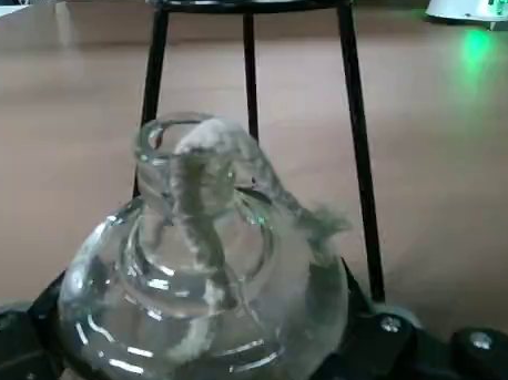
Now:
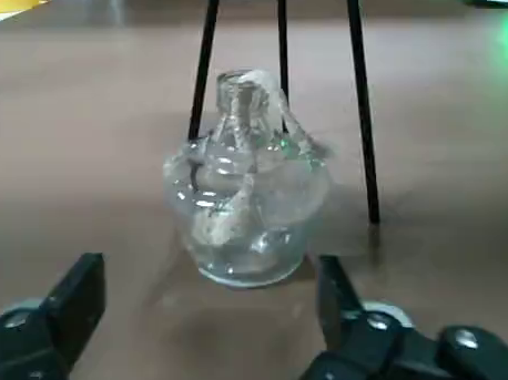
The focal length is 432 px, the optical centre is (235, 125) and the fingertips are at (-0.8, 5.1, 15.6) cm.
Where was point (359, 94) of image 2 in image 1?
[356, 139]
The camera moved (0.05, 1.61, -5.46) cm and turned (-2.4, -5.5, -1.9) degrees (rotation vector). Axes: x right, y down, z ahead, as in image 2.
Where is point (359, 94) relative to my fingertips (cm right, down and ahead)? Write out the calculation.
Match in image 1: (356, 139)
Lens distortion: small
Corrected for the turn = (356, 139) rotated by (2.4, 5.5, 1.9) degrees = (402, 126)
Disparity in x = 402 − 359 = 43 px
Pixels from centre = 402 − 235 = 167 px
Depth = (focal length × move right − pixels from centre × move ahead) ÷ disparity = (432 × 0.05 − 167 × (-5.46)) ÷ 43 = (21.6 − (-911.82)) ÷ 43 = 933.42 ÷ 43 = 21.7 cm
Right of the camera = (x − centre x) × depth ÷ focal length = (359 − 235) × 21.7 ÷ 432 = 6.2 cm
Down from the camera = (y − centre y) × depth ÷ focal length = (94 − 125) × 21.7 ÷ 432 = -1.6 cm
Offset = (right, down, depth) − fingertips = (6.2, -1.6, 21.7) − (-0.8, 5.1, 15.6) = (7.0, -6.7, 6.1) cm
Between the fingers? no
